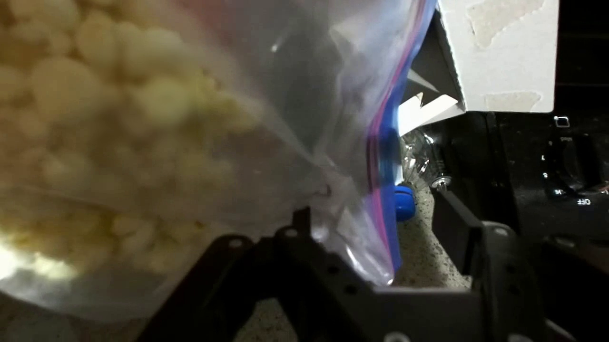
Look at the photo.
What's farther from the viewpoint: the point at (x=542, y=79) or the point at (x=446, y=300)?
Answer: the point at (x=542, y=79)
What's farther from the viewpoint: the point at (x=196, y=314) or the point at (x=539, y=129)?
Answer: the point at (x=539, y=129)
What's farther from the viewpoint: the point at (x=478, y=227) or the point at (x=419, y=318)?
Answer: the point at (x=478, y=227)
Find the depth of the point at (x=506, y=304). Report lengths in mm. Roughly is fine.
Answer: about 80 mm
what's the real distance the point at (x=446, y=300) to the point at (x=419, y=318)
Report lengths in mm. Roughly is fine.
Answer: about 12 mm
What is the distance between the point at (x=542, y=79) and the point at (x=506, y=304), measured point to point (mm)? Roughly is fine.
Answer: about 188 mm
